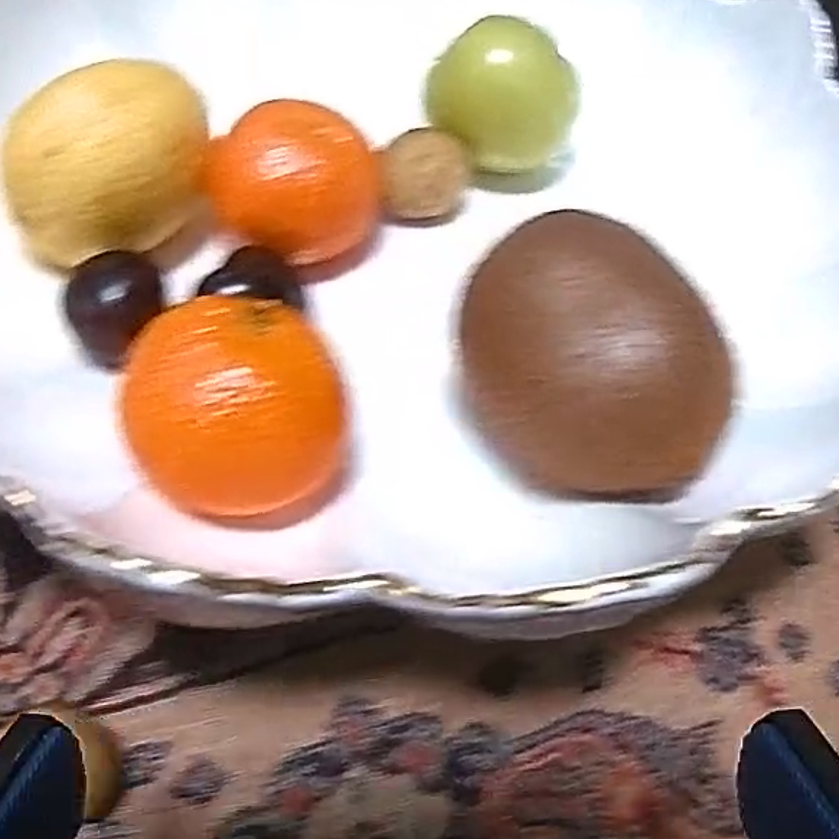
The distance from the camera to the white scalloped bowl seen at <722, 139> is 24.6 cm.
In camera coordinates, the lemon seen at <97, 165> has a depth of 19.5 cm.
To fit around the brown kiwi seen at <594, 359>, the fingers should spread 6.2 cm.
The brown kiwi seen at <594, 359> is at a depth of 16.5 cm.
